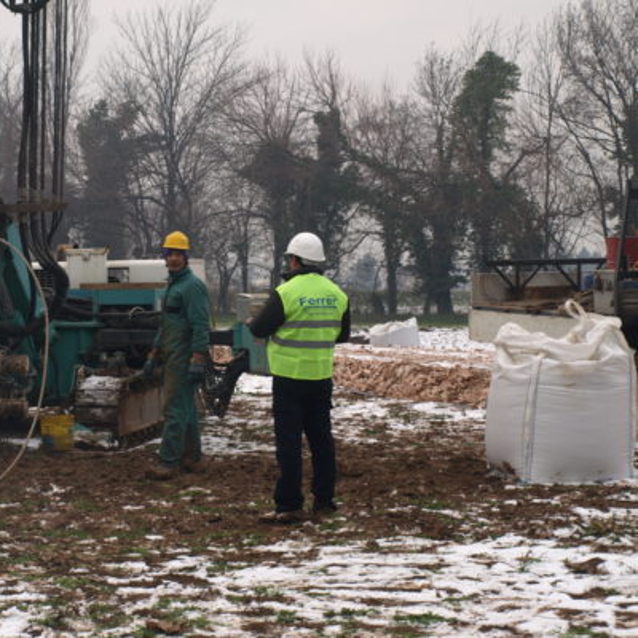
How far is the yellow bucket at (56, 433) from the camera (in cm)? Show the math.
Edge pixels: (56, 412), (56, 450)
True size ≈ 32.5 cm
Size in the image = 450 - 412 = 38 px
Focal length ≈ 2040 px
Distance = focal length × true size / size in the image = 2040 × 32.5 / 38 = 1744.7 cm
